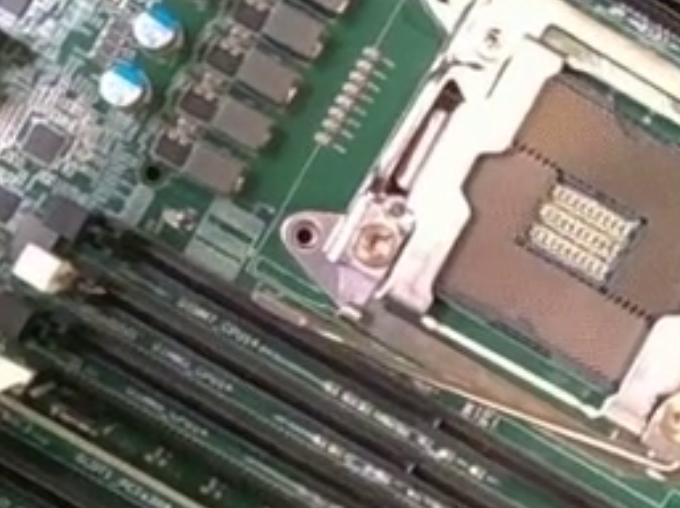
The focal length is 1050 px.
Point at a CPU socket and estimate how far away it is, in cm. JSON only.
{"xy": [578, 236], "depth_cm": 21.0}
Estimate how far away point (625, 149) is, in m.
0.208
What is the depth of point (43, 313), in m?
0.192
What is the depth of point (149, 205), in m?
0.208
